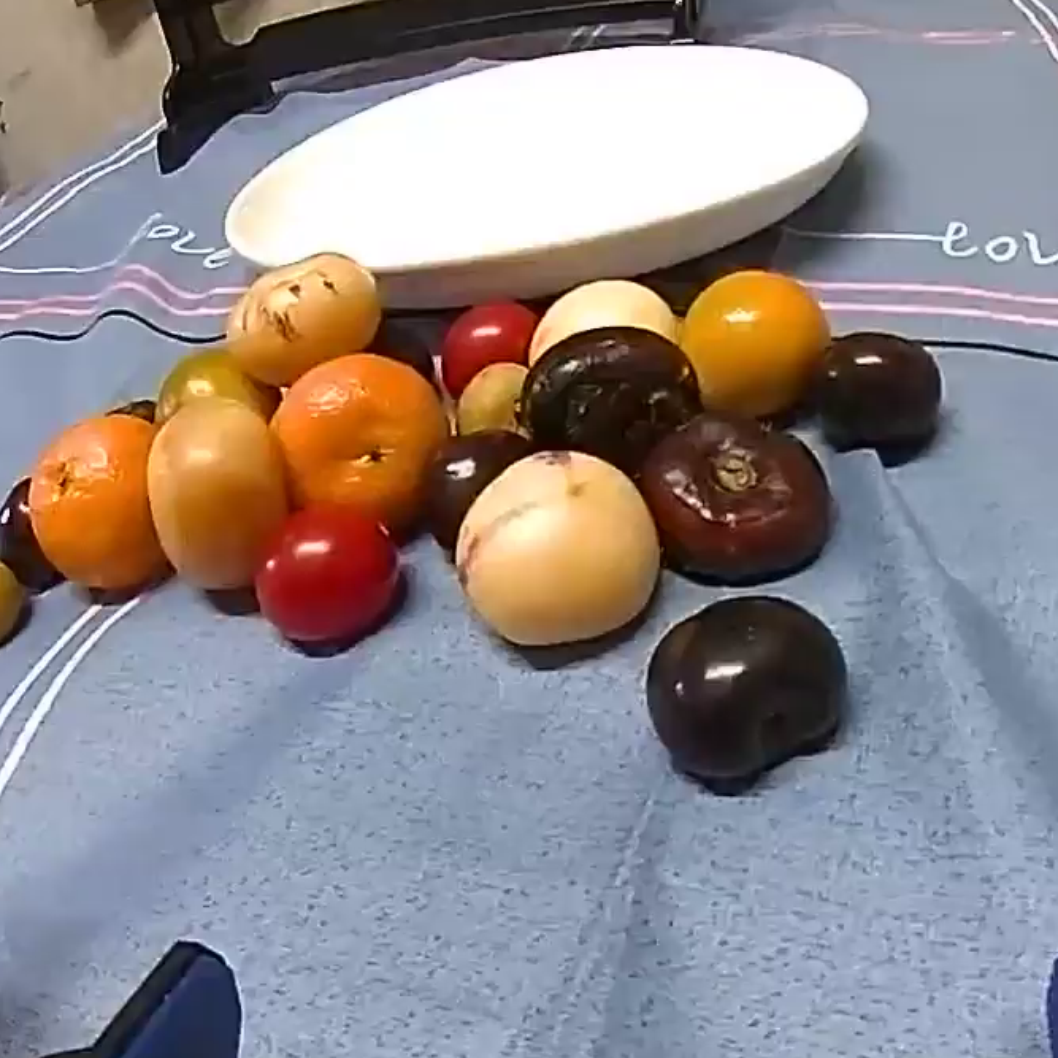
Of the orange fruit @ <356, 430> and the pale yellow fruit @ <559, 544>, nearest the camera position is the pale yellow fruit.
To grasp the pale yellow fruit @ <559, 544>, the gripper must open about 1.6 inches.
The estimated depth of the red tomato @ <329, 573> from the camera is 7.9 inches.
